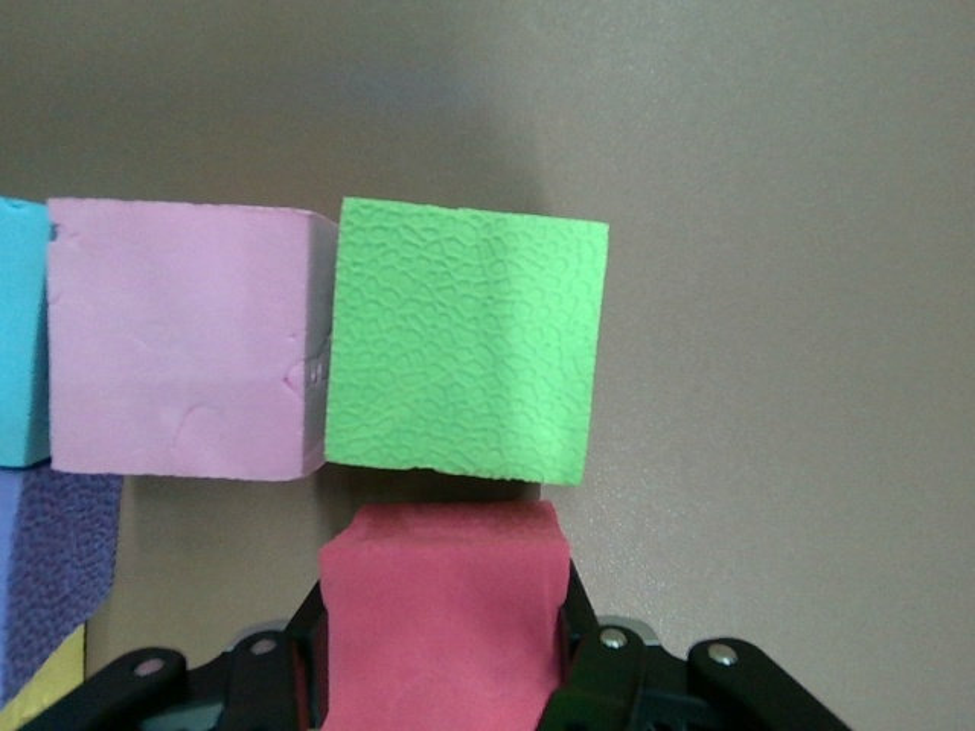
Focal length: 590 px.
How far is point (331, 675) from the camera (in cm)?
13.5
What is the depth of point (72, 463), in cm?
13.6
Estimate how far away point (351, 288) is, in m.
0.13
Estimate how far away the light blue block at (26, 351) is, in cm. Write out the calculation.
True size ≈ 6.1 cm
Edges: (26, 201), (26, 466)
Size in the image = 466 - 201 = 265 px
Distance from the camera = focal length · true size / size in the image = 590 · 6.1 / 265 = 13.6 cm
